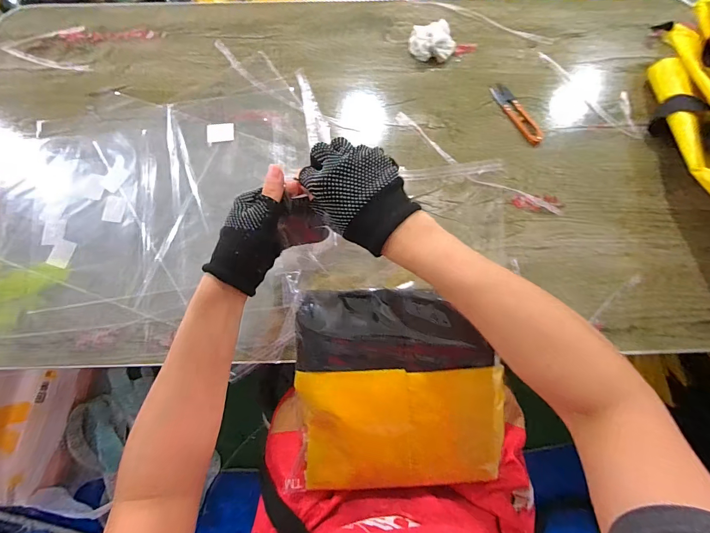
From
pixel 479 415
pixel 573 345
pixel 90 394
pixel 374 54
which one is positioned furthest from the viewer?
pixel 90 394

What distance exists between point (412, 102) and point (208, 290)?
16.91 inches

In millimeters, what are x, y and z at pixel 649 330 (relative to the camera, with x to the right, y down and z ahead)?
(398, 86, 481)

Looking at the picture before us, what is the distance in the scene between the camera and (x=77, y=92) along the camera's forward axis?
57.0 cm

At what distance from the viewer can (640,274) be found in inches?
19.77

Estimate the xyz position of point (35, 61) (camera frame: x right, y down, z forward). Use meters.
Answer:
(-0.528, -0.339, 0.589)

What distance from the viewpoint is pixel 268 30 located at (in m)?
0.598

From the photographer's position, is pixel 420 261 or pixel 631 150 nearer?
pixel 420 261

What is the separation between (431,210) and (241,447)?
0.746 metres

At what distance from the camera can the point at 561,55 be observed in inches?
23.17

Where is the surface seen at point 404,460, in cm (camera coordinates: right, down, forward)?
(5.7, 22.4, 41.0)

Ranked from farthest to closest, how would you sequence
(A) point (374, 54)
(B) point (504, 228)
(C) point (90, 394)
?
(C) point (90, 394) → (A) point (374, 54) → (B) point (504, 228)

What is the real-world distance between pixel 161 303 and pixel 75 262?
145 millimetres

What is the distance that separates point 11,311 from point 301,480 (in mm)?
457

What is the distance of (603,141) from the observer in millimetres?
539

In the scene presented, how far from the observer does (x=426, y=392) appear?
378 mm

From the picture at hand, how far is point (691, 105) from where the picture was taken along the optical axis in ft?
1.719

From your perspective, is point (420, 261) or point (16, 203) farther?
point (16, 203)

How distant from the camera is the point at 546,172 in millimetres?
534

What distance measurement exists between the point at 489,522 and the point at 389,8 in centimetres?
77.9

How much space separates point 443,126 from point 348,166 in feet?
1.008

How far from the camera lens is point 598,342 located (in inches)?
10.92

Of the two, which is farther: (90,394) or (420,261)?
(90,394)
